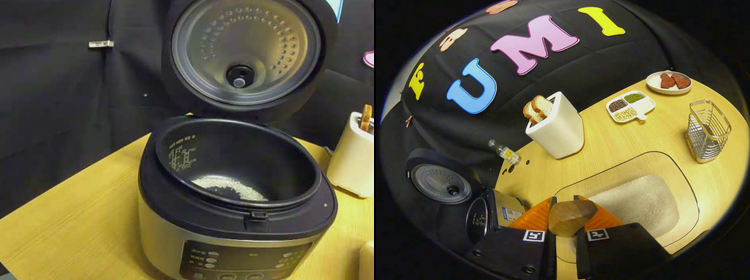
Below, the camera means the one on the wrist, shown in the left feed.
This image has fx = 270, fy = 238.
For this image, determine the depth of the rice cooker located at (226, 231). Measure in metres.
Around 0.207 m.
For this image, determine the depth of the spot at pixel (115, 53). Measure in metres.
Around 0.891 m.
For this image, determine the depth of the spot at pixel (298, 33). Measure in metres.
Around 0.297 m.
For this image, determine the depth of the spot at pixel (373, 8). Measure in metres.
Around 0.536 m.
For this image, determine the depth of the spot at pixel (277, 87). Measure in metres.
Around 0.363 m.
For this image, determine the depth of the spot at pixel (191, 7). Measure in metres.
Around 0.292 m.
